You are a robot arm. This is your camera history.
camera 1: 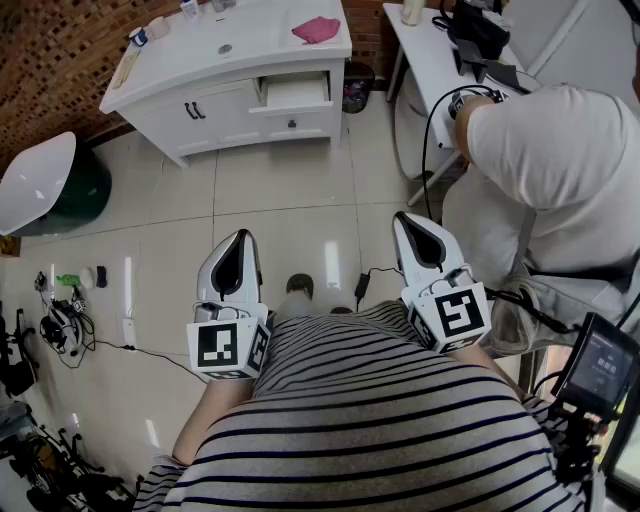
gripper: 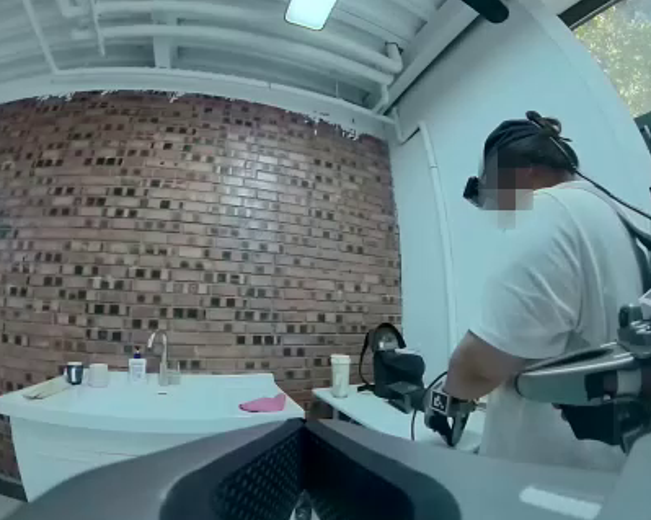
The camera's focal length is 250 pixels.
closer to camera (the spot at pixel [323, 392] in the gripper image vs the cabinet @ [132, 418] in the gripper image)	cabinet @ [132, 418] in the gripper image
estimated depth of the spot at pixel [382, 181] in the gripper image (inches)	71
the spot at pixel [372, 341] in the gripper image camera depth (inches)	43
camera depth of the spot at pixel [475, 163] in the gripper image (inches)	49
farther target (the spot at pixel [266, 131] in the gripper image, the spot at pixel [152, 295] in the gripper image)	spot at pixel [266, 131] in the gripper image
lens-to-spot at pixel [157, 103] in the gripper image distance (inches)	48
